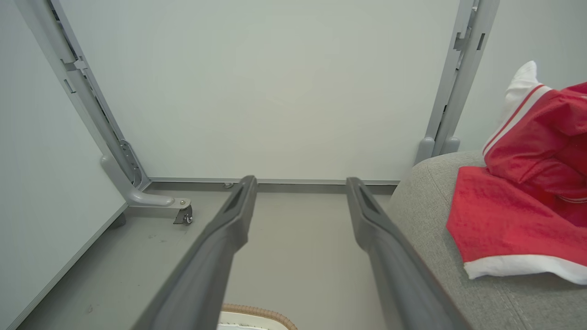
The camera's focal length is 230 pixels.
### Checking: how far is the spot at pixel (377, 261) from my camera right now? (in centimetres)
In this image, the depth of the spot at pixel (377, 261) is roughly 7.2 cm.

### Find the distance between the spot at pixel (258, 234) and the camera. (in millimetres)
The estimated depth of the spot at pixel (258, 234) from the camera is 680 mm.

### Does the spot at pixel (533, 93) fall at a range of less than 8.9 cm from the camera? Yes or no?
no

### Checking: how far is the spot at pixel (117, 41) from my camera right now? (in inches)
The spot at pixel (117, 41) sits 22.2 in from the camera.

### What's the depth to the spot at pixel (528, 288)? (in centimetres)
The distance between the lens and the spot at pixel (528, 288) is 19.2 cm.

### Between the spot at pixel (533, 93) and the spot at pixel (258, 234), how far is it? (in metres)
The distance separating the spot at pixel (258, 234) and the spot at pixel (533, 93) is roughly 0.647 m.

